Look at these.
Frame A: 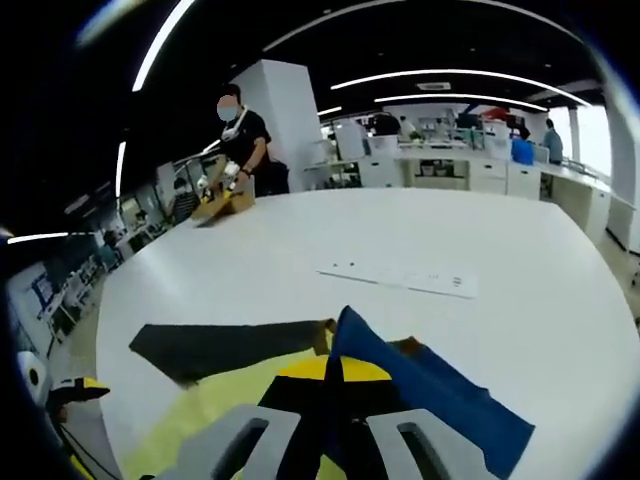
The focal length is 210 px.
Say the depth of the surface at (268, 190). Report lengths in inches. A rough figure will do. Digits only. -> 55
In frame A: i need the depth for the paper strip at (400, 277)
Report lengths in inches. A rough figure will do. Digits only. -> 14
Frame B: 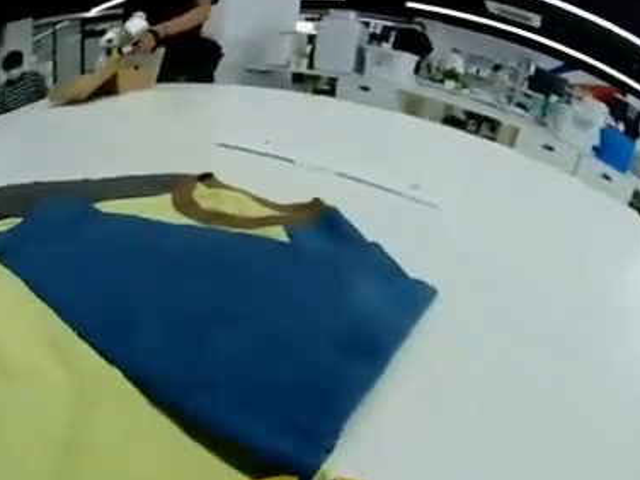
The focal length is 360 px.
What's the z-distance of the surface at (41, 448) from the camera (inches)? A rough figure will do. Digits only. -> 4
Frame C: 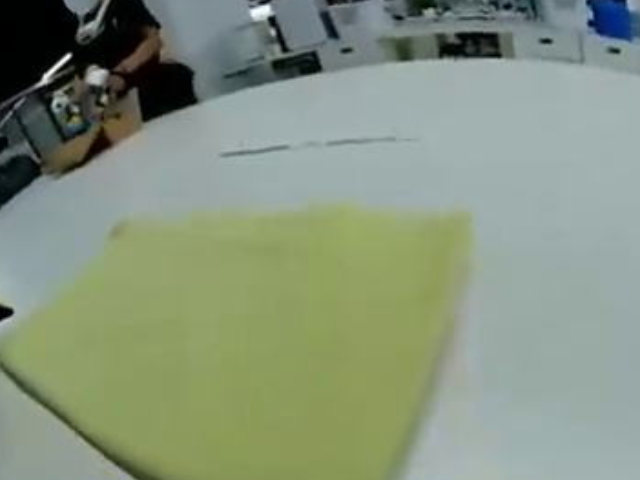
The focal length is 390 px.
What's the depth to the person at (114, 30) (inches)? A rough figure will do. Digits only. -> 49
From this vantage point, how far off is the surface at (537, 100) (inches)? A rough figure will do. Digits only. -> 18
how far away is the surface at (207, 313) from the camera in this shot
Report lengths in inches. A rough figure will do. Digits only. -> 9
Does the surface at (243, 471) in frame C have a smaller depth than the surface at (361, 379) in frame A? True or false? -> false
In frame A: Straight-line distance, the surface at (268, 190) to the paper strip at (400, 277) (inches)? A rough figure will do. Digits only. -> 50
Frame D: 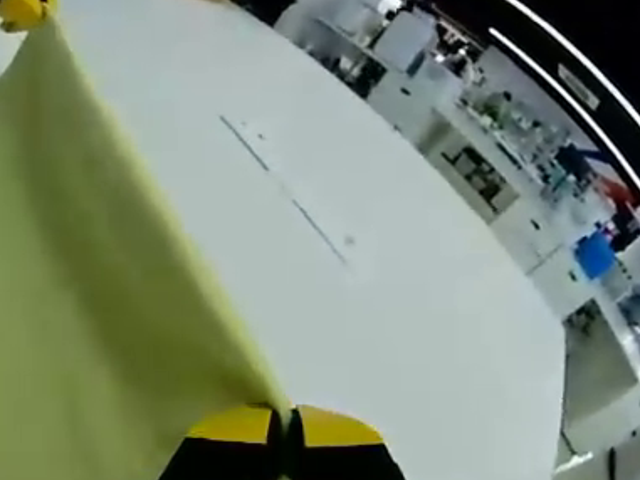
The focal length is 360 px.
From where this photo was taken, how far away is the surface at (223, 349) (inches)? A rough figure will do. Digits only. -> 5
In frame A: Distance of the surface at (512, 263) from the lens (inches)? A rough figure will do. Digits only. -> 12
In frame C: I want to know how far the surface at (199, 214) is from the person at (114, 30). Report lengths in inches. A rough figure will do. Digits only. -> 54
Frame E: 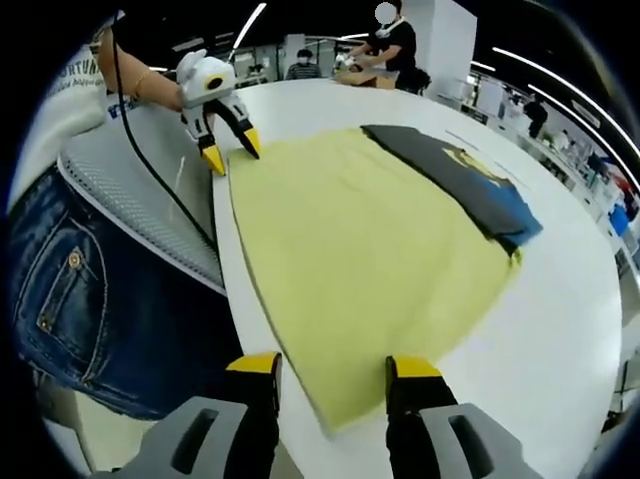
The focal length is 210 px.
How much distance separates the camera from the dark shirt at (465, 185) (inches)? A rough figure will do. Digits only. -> 10
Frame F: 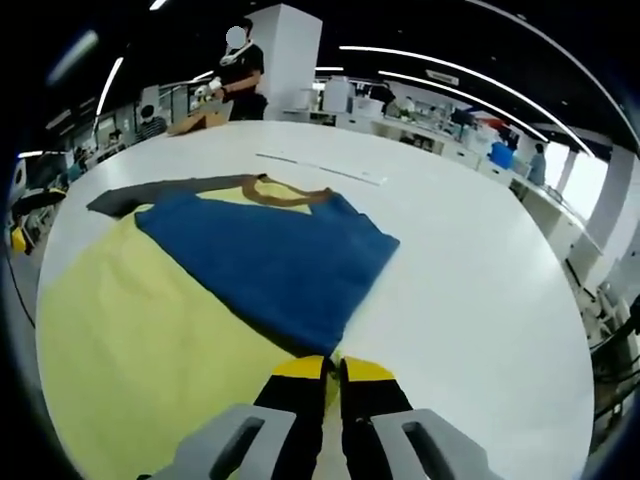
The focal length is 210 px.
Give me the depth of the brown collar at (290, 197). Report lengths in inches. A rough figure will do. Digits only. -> 10
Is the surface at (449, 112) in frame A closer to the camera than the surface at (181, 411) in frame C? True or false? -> false
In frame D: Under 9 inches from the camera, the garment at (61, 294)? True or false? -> true
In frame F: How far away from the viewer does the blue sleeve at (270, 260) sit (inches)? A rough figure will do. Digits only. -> 7
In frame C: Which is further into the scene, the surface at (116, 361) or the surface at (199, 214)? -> surface at (199, 214)
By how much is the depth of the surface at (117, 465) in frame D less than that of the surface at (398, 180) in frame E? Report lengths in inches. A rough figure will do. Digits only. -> 5
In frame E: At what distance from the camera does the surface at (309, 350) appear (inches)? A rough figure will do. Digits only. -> 5
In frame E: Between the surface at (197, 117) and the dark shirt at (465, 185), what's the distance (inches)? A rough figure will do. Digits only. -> 15
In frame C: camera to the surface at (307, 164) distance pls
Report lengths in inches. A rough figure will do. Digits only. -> 16
